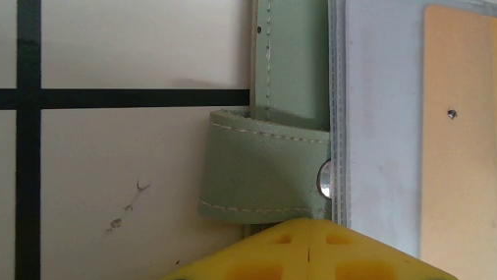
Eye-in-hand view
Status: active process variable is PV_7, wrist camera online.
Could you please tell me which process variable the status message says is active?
The active process variable is PV_7.

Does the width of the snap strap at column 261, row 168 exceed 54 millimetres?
No

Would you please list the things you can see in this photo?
A pale green stitched item with a snap strap, a clear plastic sleeve, an orange-tan panel, a white surface with black lines, and yellow gripper parts.

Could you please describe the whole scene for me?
A pale green stitched item with a snap-fastened strap lies on a white surface marked with thick black lines. To its right is a clear plastic sleeve with an orange-tan panel. Part of a yellow gripper shows at the bottom edge.

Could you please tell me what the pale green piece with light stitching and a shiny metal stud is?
A strap with a snap fastener.

